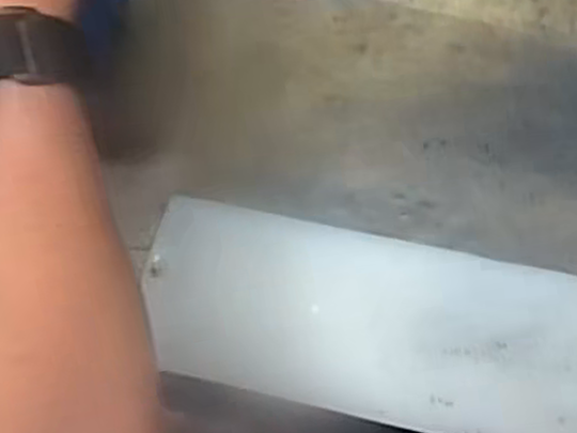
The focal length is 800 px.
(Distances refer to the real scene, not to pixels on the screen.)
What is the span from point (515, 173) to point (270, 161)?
13.2 centimetres

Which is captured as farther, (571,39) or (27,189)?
(571,39)

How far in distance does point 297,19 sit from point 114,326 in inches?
8.97

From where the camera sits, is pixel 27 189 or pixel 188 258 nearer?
pixel 27 189

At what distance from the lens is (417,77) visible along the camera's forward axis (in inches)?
17.43

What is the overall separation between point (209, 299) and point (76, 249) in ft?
0.418

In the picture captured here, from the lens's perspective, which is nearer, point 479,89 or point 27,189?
point 27,189

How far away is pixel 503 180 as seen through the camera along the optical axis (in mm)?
417

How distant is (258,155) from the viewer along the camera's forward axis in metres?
0.453

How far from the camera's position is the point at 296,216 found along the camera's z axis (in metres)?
0.435

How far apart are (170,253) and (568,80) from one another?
0.759ft

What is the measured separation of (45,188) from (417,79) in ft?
0.702

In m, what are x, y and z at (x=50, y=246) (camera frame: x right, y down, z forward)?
(-0.081, 0.012, 0.302)

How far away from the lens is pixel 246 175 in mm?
451

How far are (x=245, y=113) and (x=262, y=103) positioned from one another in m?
0.011

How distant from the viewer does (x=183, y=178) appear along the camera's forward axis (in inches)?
18.03

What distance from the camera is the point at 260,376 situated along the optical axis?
40.3cm

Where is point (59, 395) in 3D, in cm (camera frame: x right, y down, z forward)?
(-7.6, 6.1, 28.4)

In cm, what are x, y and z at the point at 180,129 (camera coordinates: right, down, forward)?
(-5.6, -4.6, 46.5)

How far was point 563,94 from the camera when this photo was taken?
1.384 feet

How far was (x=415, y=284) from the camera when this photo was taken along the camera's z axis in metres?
0.407
